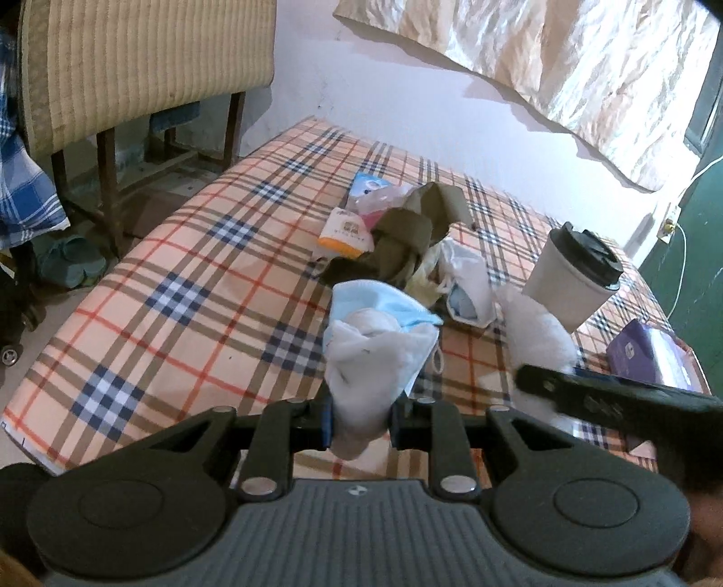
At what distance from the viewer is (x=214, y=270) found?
0.839ft

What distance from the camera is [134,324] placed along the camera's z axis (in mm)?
195

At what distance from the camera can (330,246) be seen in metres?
0.294

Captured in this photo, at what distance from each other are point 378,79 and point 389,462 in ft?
3.507

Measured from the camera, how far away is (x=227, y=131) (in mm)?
949

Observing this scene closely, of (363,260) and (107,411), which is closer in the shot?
(107,411)

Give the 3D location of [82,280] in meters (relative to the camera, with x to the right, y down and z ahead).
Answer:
(-0.706, -0.077, 0.638)

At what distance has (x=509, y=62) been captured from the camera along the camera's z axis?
73.1cm

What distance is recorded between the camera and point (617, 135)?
2.518ft

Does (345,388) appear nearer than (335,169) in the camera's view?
Yes

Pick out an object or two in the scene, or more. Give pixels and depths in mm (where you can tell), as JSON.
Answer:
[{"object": "blue face mask", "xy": [375, 302]}, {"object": "white sock", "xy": [370, 369], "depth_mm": 116}, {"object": "checked table", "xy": [180, 288], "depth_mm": 231}]

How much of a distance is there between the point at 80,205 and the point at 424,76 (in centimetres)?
108.8

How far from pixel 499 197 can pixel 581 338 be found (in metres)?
0.351

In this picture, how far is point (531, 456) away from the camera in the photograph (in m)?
0.066

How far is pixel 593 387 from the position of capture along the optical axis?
0.140 metres

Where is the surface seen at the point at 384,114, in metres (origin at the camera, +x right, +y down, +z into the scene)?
(0.073, -0.631, 0.954)

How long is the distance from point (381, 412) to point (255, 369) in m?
0.126

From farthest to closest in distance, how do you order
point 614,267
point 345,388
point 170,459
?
1. point 614,267
2. point 345,388
3. point 170,459
